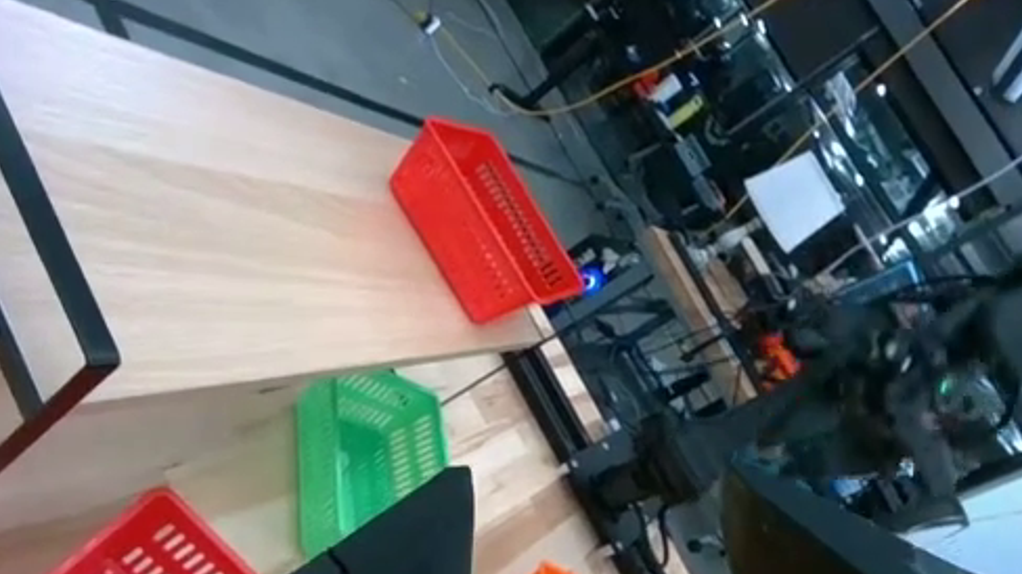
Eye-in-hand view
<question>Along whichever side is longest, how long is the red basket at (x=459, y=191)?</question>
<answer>About 0.139 meters.</answer>
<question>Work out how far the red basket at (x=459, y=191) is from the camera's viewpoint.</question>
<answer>About 0.465 meters.</answer>
